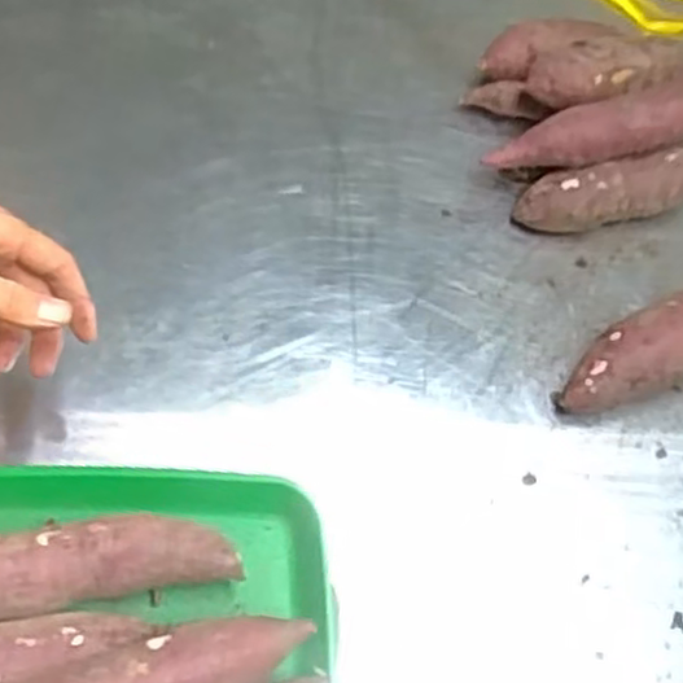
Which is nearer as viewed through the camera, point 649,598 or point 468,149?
point 649,598

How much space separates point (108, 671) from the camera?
15.47 inches

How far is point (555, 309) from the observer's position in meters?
0.678

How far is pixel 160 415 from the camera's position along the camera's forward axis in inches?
24.61

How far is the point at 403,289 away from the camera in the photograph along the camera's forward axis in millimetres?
671

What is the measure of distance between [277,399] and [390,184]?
0.624 feet

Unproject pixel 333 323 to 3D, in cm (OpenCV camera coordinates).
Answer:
(-0.8, -1.4, 65.7)

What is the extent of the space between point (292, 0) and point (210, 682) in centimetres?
54.9

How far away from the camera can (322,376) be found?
64.1cm

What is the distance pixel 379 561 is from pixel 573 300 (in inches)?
9.15

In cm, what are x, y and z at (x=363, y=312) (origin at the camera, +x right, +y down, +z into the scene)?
(1.3, -2.2, 66.2)

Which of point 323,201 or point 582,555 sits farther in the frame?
point 323,201

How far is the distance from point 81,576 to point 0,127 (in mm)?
384

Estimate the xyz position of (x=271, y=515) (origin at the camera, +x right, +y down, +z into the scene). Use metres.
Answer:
(-0.038, 0.090, 0.491)

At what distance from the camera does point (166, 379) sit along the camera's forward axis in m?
0.627

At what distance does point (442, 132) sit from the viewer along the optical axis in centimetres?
72.4

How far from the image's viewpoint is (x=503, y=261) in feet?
2.254

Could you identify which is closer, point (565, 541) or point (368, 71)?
point (565, 541)

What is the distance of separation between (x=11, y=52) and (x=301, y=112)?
0.762 ft

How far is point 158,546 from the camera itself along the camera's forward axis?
449mm

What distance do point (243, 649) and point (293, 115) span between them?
0.436 meters
